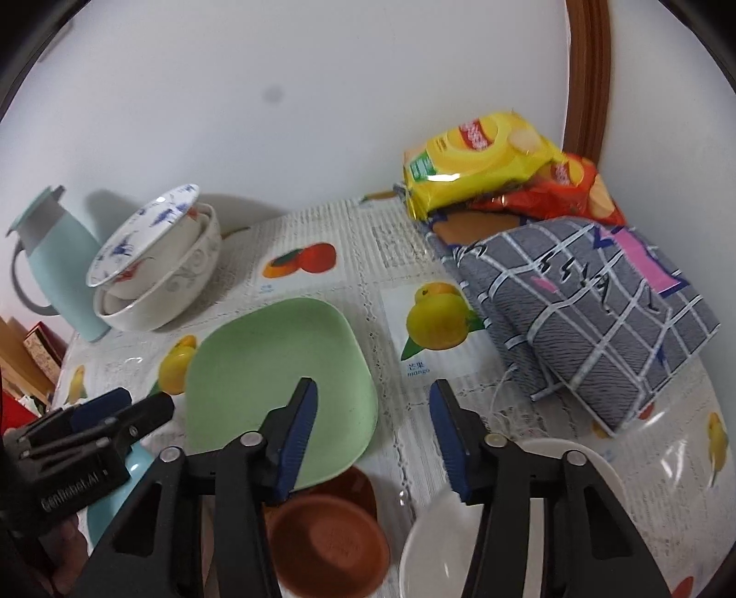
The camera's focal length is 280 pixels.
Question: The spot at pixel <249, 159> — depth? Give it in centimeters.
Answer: about 31.4 centimeters

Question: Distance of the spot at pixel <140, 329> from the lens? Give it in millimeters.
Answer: about 229 millimeters

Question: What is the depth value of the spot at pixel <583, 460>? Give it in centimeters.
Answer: about 5.5 centimeters

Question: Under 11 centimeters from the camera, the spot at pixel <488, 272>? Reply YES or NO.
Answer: NO

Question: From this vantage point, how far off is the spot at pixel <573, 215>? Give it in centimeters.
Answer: about 24.9 centimeters

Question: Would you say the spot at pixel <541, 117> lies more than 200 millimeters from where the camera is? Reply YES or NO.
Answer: YES

